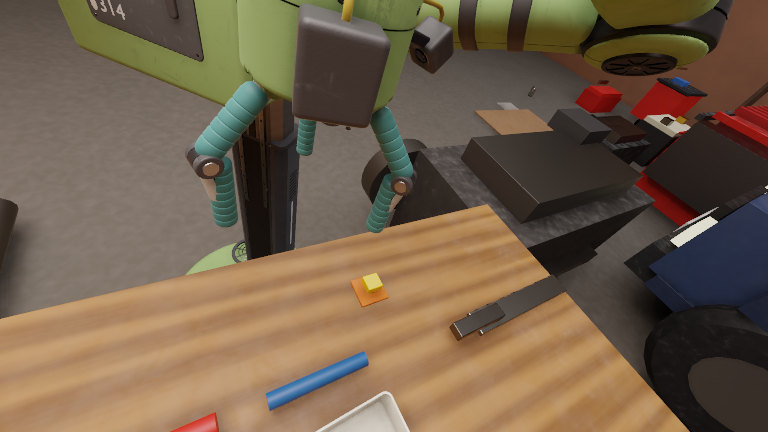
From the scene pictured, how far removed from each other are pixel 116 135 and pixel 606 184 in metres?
2.611

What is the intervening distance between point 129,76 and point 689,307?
3591mm

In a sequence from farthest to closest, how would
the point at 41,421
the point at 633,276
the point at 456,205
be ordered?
the point at 633,276
the point at 456,205
the point at 41,421

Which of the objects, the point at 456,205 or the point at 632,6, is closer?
the point at 632,6

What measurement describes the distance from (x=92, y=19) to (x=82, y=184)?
1.571 m

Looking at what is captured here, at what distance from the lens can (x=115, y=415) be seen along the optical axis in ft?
1.065

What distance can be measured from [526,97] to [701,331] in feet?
11.362

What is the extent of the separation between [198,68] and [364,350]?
1.436ft

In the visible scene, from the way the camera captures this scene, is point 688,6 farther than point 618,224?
No

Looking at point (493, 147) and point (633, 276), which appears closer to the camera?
point (493, 147)

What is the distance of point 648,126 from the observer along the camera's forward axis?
323.8 centimetres

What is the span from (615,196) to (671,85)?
131.49 inches

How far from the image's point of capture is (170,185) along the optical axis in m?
1.607

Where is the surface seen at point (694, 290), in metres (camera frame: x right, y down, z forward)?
(1.376, 0.330, 1.330)

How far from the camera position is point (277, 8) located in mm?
114

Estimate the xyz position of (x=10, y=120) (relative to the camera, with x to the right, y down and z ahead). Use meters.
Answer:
(-2.035, -0.520, 1.637)

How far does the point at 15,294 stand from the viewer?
1106 millimetres

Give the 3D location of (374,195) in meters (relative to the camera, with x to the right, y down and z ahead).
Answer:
(-0.048, -0.103, 1.513)

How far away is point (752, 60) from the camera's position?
378.7 centimetres

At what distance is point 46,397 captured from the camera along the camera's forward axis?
12.63 inches

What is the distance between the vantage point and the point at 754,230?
3.767ft

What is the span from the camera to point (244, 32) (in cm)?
13.1

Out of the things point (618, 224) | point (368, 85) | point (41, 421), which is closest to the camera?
point (368, 85)
